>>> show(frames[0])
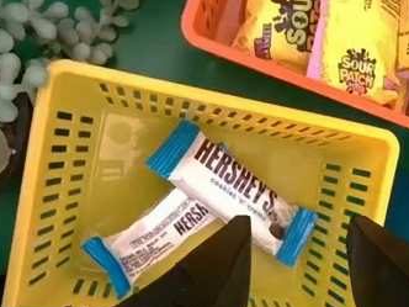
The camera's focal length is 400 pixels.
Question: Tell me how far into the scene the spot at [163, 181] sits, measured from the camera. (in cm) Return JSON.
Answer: {"answer_cm": 21.8}

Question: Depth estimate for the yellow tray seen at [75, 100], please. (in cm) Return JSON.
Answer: {"answer_cm": 17.9}

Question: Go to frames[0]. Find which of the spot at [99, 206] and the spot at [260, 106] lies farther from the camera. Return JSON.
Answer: {"answer": "spot at [99, 206]"}

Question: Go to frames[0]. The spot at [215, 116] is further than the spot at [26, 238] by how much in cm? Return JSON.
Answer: {"answer_cm": 3.0}

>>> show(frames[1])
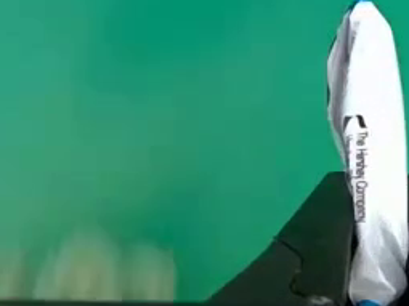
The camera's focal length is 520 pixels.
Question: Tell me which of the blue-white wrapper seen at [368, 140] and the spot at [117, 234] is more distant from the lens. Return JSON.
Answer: {"answer": "spot at [117, 234]"}

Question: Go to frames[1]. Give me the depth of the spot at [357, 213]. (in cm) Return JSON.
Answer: {"answer_cm": 8.3}

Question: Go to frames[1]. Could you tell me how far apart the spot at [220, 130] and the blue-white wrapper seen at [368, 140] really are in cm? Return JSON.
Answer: {"answer_cm": 16.7}

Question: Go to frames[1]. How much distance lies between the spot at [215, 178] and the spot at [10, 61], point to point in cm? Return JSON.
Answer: {"answer_cm": 10.3}

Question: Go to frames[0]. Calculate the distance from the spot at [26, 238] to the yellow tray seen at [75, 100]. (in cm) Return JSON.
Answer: {"answer_cm": 6.0}

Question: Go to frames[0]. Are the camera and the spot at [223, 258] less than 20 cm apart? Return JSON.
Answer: {"answer": true}

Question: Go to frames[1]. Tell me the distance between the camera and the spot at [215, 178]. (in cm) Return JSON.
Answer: {"answer_cm": 25.0}

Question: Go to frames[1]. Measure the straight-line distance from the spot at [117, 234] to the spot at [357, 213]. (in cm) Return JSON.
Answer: {"answer_cm": 16.6}

